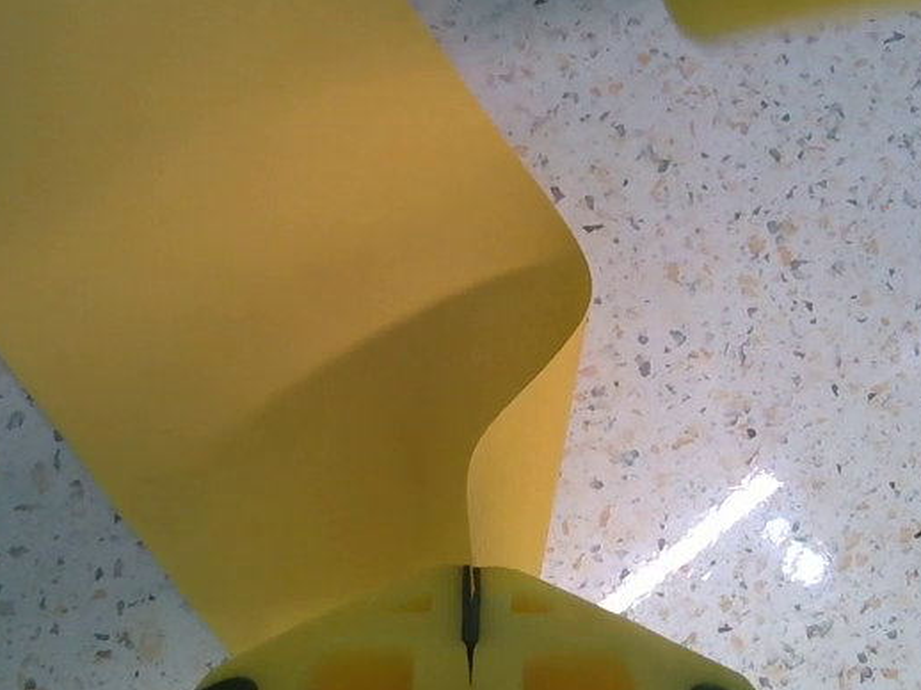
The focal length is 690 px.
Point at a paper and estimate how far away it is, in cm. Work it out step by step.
Location: (201, 175)
Opposite edges: (27, 385), (459, 82)
Span in pixels = √((459 − 27)² + (385 − 82)²) = 528 px
True span ≈ 9.9 cm
Distance from the camera = focal length × true span ÷ span in pixels = 690 × 9.9 ÷ 528 = 12.9 cm
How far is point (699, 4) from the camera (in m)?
0.075
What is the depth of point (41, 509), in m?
0.123
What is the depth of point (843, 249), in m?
0.151
